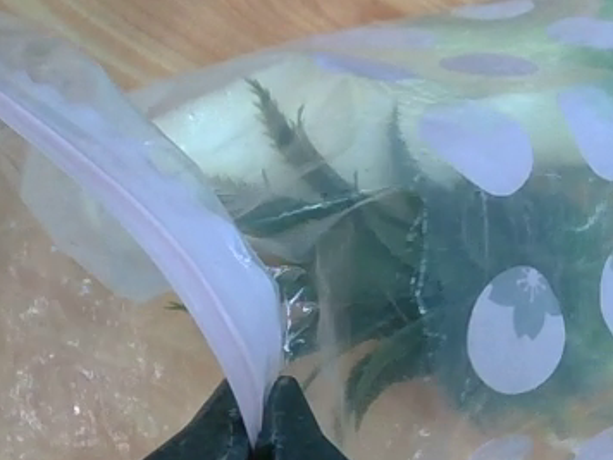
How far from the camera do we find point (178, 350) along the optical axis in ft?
0.863

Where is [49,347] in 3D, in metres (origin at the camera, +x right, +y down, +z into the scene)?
(-0.089, 0.041, 0.252)

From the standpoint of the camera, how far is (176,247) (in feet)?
0.360

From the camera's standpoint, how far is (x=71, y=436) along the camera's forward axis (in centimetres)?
24.7

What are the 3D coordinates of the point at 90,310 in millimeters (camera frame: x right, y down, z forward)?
(-76, 29, 258)

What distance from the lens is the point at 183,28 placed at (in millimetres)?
292

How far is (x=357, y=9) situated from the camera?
0.315 meters

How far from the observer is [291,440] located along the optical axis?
102 mm

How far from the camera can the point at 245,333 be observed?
4.39 inches

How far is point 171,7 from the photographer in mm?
293

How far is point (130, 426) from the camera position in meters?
0.253

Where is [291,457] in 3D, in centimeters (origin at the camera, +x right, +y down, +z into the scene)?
(-0.2, 3.0, 9.6)
